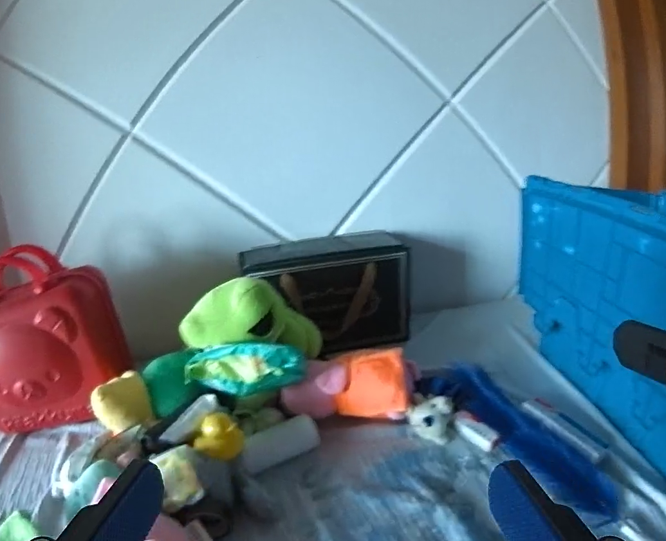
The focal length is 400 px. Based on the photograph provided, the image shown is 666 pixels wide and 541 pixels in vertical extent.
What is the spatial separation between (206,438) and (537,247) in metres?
0.520

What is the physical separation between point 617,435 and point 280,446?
46.1cm

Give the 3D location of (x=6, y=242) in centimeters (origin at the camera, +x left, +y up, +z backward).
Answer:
(64.3, 9.5, -59.4)

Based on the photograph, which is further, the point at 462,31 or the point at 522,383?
the point at 462,31

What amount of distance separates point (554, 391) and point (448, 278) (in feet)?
1.204

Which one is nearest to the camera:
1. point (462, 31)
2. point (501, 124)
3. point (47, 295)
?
point (47, 295)

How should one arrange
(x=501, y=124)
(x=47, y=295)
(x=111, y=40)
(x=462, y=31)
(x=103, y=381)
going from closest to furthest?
(x=47, y=295), (x=103, y=381), (x=111, y=40), (x=462, y=31), (x=501, y=124)

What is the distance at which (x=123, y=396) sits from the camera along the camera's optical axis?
444mm

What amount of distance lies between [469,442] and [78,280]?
1.921ft

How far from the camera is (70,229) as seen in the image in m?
0.633

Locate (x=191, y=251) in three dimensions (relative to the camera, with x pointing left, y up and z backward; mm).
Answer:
(260, 42, -705)

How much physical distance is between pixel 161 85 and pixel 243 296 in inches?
17.24

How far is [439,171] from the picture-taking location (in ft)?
2.522

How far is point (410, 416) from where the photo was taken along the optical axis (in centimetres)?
46.6

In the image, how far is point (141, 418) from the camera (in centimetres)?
44.8

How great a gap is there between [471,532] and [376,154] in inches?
25.04

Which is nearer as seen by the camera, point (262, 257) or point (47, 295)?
point (47, 295)

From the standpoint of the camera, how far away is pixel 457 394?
1.652 feet

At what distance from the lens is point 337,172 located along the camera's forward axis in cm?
72.7

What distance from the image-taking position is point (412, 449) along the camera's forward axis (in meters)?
0.449

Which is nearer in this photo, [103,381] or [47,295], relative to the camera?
[47,295]

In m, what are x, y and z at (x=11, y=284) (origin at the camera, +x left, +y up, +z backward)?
(0.632, 0.009, -0.597)

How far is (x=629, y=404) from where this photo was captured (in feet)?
1.201
